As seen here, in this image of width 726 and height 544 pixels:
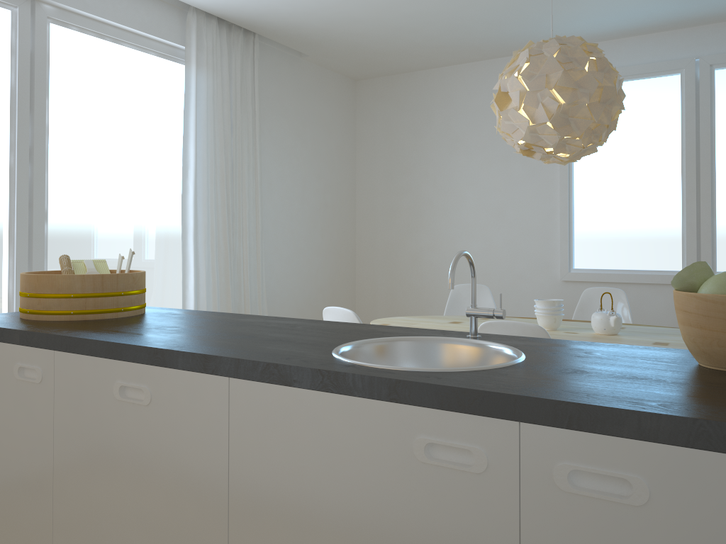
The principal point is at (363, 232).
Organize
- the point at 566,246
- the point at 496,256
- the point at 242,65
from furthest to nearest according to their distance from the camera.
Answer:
the point at 496,256, the point at 566,246, the point at 242,65

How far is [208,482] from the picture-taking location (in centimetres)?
130

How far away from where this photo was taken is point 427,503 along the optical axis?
3.40ft

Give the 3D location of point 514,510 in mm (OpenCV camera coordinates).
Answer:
(231, 425, 959)

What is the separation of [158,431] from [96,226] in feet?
8.35

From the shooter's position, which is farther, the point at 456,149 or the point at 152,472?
the point at 456,149

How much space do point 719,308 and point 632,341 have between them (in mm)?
1966

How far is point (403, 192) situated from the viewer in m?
5.58

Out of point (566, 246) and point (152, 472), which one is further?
point (566, 246)

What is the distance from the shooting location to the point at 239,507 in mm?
1253

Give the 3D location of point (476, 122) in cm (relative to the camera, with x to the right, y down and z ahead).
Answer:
(94, -91, 524)

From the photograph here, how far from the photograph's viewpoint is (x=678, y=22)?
4303 mm

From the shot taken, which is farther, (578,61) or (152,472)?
(578,61)

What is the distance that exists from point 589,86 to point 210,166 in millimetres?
2425

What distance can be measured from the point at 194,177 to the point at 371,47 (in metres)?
1.77

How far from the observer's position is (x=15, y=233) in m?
3.20

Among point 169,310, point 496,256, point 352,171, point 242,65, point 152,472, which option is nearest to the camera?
point 152,472

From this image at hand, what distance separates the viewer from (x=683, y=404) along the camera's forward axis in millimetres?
901

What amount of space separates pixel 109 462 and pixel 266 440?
493mm

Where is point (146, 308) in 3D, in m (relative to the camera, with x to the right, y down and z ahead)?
(-0.77, 0.27, 2.22)

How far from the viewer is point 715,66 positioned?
14.1 ft

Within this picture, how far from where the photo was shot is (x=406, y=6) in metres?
4.01

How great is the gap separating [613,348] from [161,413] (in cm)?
100
